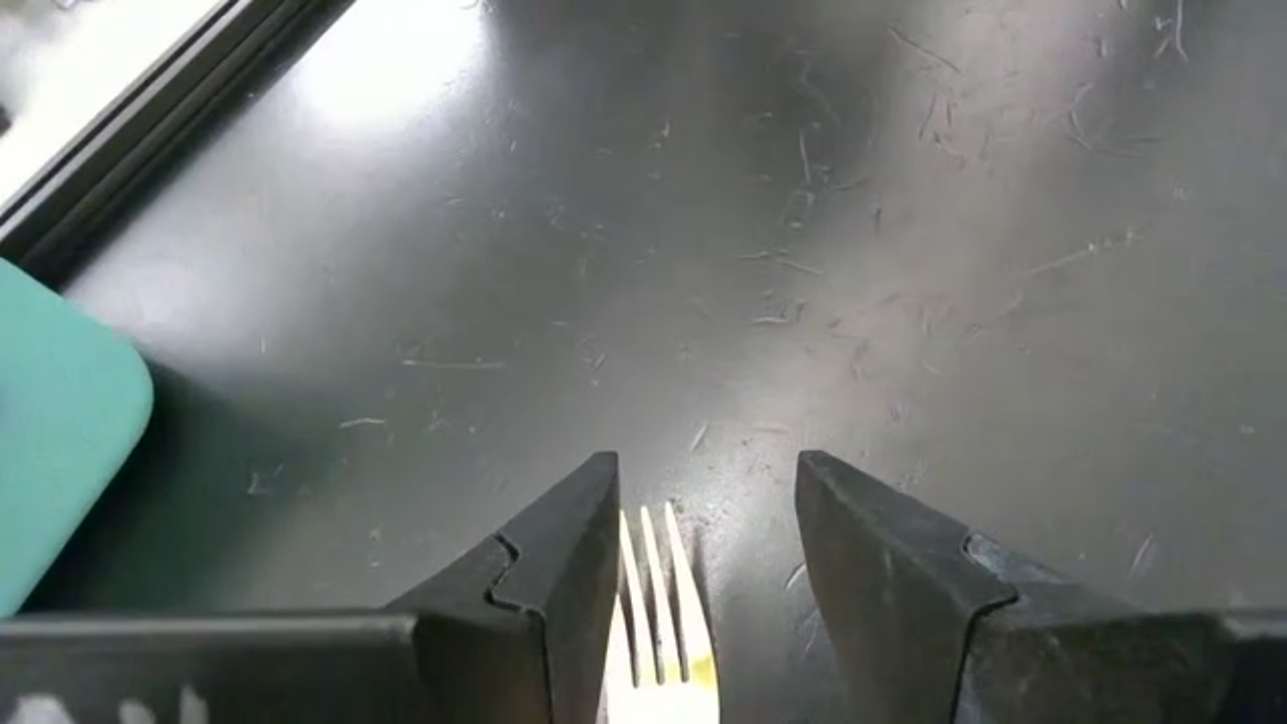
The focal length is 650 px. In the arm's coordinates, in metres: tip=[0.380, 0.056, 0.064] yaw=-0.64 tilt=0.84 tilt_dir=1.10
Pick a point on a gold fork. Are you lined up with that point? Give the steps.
Gold fork: at (660, 604)
Going straight down, the gripper lands at: (738, 559)
Offset right in the image ≈ -0.020 m
Offset up in the image ≈ -0.011 m
Image right, in the arm's axes = (cos(yaw), sin(yaw)) = (cos(-0.64), sin(-0.64)) = (0.802, -0.597)
Image up, in the arm's axes = (-sin(yaw), cos(yaw)) = (0.597, 0.802)
Move = offset right × image right + offset up × image up = -0.020 × (0.802, -0.597) + (-0.011) × (0.597, 0.802) = (-0.023, 0.003) m
Goal = tip + move = (0.380, 0.056) + (-0.023, 0.003) = (0.357, 0.059) m
Distance to move = √((-0.023)² + 0.003²) = 0.023 m
Lined up (within 0.02 m)? 0.023 ≥ 0.02, so no
